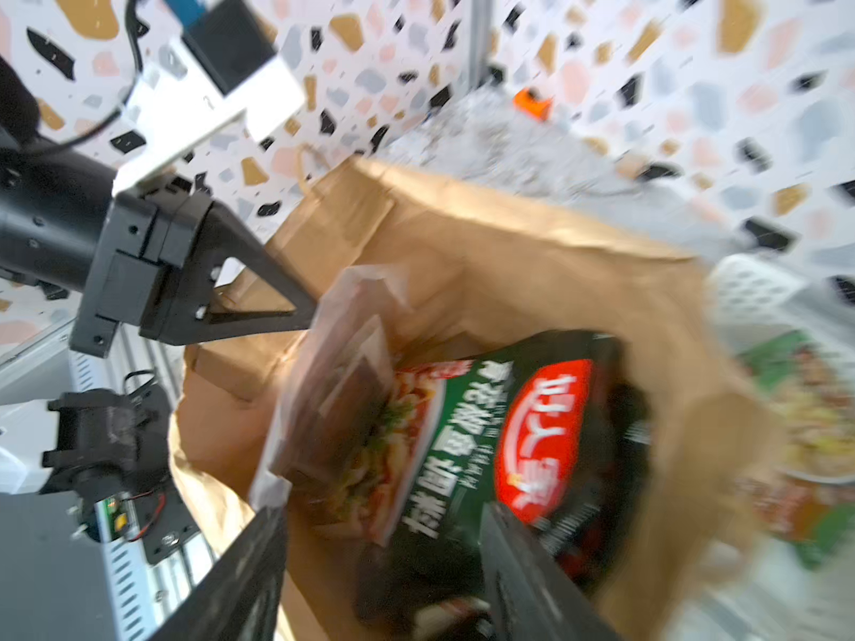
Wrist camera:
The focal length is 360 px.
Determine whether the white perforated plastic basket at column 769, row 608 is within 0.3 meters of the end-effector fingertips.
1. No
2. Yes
1.
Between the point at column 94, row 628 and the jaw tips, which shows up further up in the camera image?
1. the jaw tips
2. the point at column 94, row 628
1.
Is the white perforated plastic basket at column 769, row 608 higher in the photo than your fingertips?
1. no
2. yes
1.
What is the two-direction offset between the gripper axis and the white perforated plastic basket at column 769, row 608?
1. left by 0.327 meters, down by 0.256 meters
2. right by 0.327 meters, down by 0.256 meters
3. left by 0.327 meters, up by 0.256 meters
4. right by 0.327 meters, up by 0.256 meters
2.
